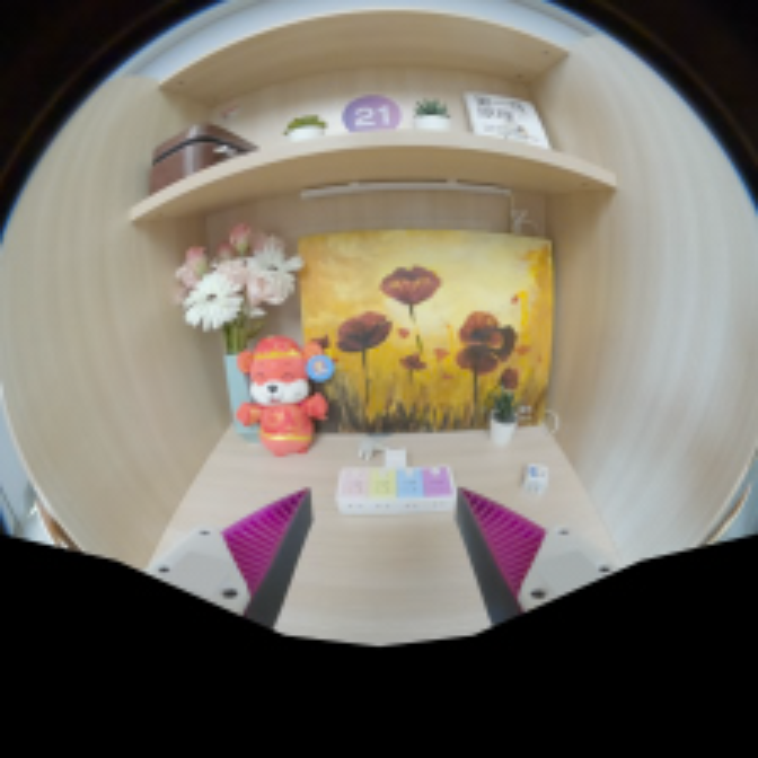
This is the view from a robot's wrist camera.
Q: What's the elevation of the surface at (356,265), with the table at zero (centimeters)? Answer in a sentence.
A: It's 33.6 cm up.
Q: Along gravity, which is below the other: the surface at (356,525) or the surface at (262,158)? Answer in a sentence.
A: The surface at (356,525) is lower.
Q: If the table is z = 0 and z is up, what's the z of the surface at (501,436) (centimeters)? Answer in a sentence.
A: It's 2.3 cm up.
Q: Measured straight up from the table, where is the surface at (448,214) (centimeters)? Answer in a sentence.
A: It's 43.0 cm up.
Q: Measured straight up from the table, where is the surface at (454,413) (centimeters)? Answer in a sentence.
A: Its height is 4.7 cm.
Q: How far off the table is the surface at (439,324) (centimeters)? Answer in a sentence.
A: It's 22.2 cm up.
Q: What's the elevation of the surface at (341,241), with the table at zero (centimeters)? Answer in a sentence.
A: It's 38.4 cm up.
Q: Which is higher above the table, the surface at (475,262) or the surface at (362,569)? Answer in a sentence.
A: It's the surface at (475,262).
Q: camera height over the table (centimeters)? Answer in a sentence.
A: It's 38.5 cm up.
